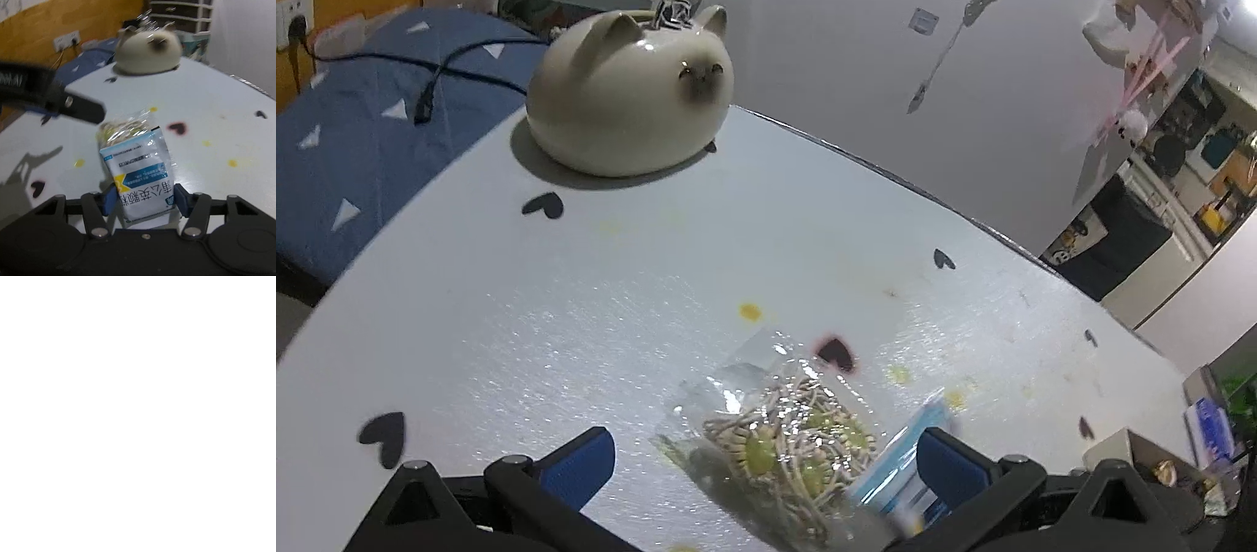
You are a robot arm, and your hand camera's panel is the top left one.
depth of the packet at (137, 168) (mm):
129
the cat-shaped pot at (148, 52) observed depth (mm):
329
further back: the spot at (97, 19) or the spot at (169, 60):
spot at (97, 19)
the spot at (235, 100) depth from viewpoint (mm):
291
